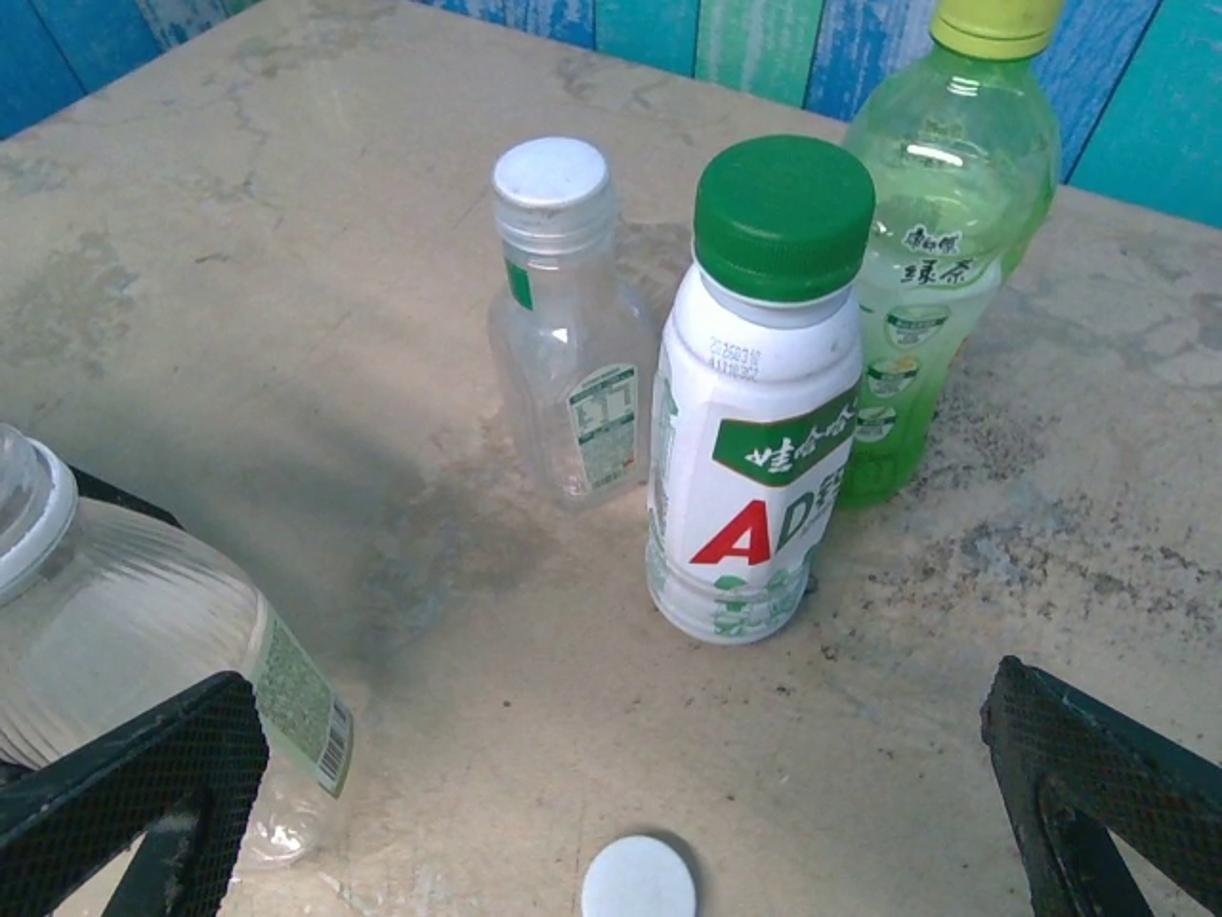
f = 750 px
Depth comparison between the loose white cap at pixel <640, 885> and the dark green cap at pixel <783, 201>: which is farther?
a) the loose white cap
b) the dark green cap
a)

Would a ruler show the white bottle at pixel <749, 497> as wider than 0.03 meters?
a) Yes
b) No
a)

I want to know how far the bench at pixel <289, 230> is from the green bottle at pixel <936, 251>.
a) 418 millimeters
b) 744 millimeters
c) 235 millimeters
a)

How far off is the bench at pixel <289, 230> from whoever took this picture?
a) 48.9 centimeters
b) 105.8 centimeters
a)

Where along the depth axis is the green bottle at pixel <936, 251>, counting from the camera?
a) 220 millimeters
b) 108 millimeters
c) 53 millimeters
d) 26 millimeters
a)

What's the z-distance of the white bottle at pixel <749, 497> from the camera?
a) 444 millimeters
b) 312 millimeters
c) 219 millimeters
c)

